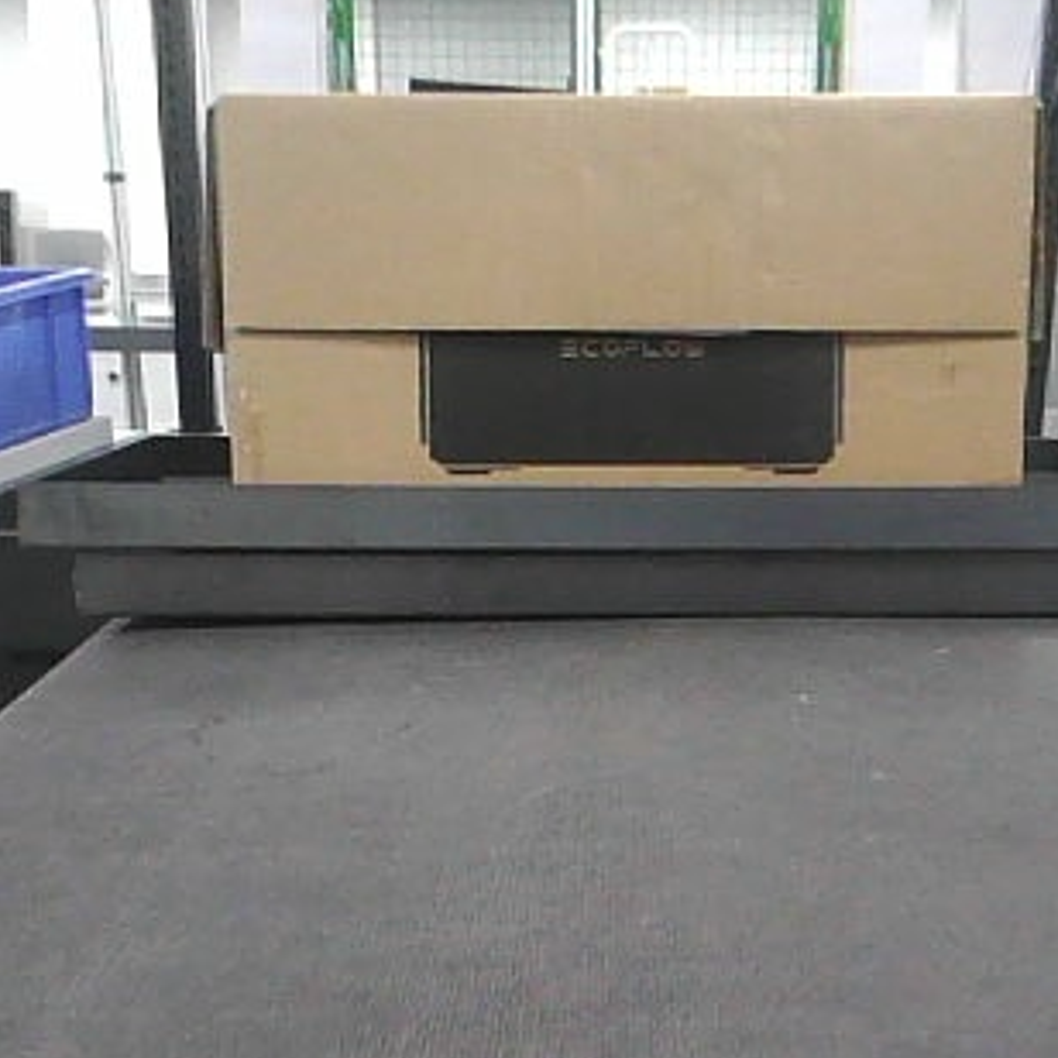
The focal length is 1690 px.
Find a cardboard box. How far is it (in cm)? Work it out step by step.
Location: (472, 286)
Edges: (221, 290), (1025, 290)
Apparent size = 1025 − 221 = 804 px
Real size ≈ 45.4 cm
Depth = focal length × real size ÷ apparent size = 1690 × 45.4 ÷ 804 = 95.4 cm
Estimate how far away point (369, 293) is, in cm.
94.2
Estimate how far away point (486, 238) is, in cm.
93.6
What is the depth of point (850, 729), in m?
0.78
